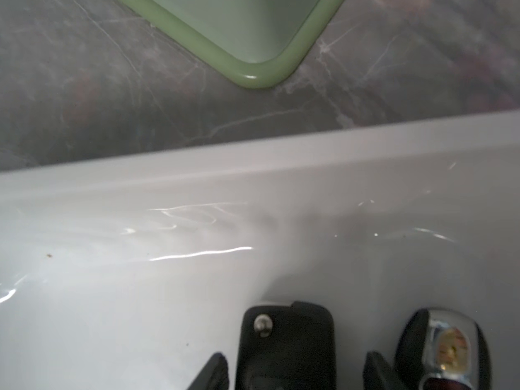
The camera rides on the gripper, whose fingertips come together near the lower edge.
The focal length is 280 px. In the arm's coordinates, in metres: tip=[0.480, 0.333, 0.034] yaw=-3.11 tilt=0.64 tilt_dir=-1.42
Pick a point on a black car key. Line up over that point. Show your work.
Black car key: at (285, 381)
Spot straight below the gripper: (288, 369)
Gap right in the image ≈ 0.000 m
Gap up in the image ≈ 0.000 m
Image right, in the arm's axes = (cos(yaw), sin(yaw)) = (cos(-3.11), sin(-3.11)) = (-1.000, -0.032)
Image up, in the arm's axes = (-sin(yaw), cos(yaw)) = (0.032, -1.000)
Move = gap right × image right + gap up × image up = 0.000 × (-1.000, -0.032) + 0.000 × (0.032, -1.000) = (0.000, 0.000) m
Target = tip + move = (0.480, 0.333) + (0.000, 0.000) = (0.480, 0.333) m
Length of the move = √(0.000² + 0.000²) = 0.000 m
Lined up already (within 0.02 m)? 0.000 < 0.02, so yes
